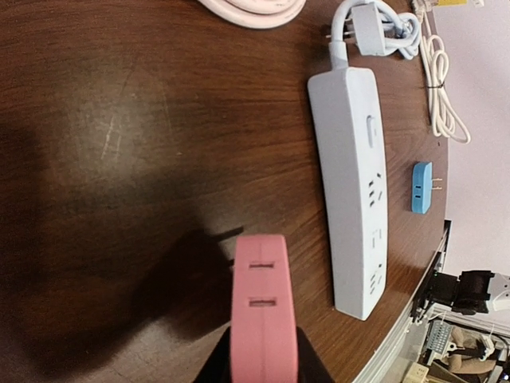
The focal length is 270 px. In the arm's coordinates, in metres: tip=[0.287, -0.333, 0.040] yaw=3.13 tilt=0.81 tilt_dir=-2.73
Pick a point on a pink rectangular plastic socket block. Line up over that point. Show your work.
Pink rectangular plastic socket block: at (259, 303)
Where the gripper would land: (213, 305)
Gap right in the image ≈ -0.016 m, after correcting for the viewing angle (in raw pixels, the point is right of the landing spot)
Gap up in the image ≈ 0.028 m
Image right, in the arm's axes = (cos(yaw), sin(yaw)) = (cos(3.13), sin(3.13)) = (-1.000, 0.012)
Image up, in the arm's axes = (-sin(yaw), cos(yaw)) = (-0.012, -1.000)
Move = gap right · image right + gap up · image up = -0.016 · (-1.000, 0.012) + 0.028 · (-0.012, -1.000) = (0.016, -0.028) m
Target = tip + move = (0.287, -0.333) + (0.016, -0.028) = (0.303, -0.361) m
Length of the move = √(0.016² + (-0.028)²) = 0.032 m
Lined up to begin with (within 0.02 m)? 0.032 ≥ 0.02, so no
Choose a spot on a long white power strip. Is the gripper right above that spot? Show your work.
Long white power strip: at (351, 183)
Where the gripper would land: (213, 305)
Gap right in the image ≈ 0.076 m
Gap up in the image ≈ 0.055 m
Image right, in the arm's axes = (cos(yaw), sin(yaw)) = (cos(3.13), sin(3.13)) = (-1.000, 0.012)
Image up, in the arm's axes = (-sin(yaw), cos(yaw)) = (-0.012, -1.000)
Move = gap right · image right + gap up · image up = 0.076 · (-1.000, 0.012) + 0.055 · (-0.012, -1.000) = (-0.077, -0.054) m
Target = tip + move = (0.287, -0.333) + (-0.077, -0.054) = (0.210, -0.387) m
Length of the move = √((-0.077)² + (-0.054)²) = 0.094 m
Lined up (within 0.02 m)? 0.094 ≥ 0.02, so no
